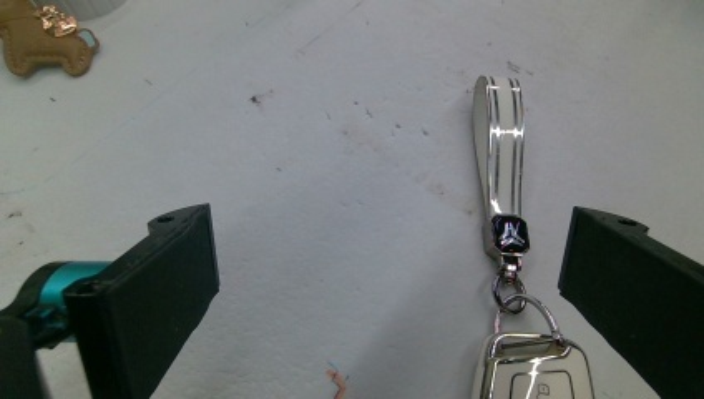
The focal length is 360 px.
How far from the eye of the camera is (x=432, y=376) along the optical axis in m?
0.133

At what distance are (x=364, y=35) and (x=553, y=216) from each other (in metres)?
0.142

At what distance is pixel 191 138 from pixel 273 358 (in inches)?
4.24

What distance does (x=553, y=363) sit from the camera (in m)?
0.122

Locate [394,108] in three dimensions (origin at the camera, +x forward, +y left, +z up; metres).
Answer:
(0.188, -0.022, 0.047)

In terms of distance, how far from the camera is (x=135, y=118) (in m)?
0.176

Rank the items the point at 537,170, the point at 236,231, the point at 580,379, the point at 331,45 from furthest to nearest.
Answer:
the point at 331,45
the point at 537,170
the point at 236,231
the point at 580,379

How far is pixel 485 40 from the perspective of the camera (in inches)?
8.46

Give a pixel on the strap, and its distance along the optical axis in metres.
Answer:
[500,150], 0.162 metres

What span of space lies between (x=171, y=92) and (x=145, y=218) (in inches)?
2.77

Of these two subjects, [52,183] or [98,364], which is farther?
[52,183]

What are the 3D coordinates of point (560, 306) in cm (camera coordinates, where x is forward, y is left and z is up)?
(14.7, -8.6, -4.4)

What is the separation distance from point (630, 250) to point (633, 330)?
0.055 feet

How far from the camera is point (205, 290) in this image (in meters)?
0.087

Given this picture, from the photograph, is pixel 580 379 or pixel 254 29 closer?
pixel 580 379

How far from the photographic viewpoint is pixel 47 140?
16.8 centimetres

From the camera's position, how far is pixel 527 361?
12.3 cm

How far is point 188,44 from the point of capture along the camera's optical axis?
200mm
